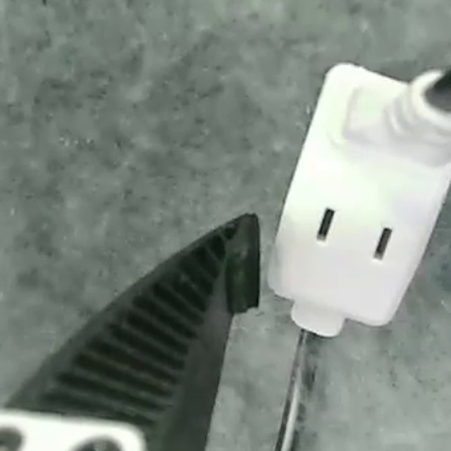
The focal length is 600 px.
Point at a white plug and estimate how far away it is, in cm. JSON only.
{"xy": [379, 158], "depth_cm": 11.3}
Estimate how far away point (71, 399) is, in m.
0.078
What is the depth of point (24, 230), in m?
0.141
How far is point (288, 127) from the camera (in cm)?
13.7
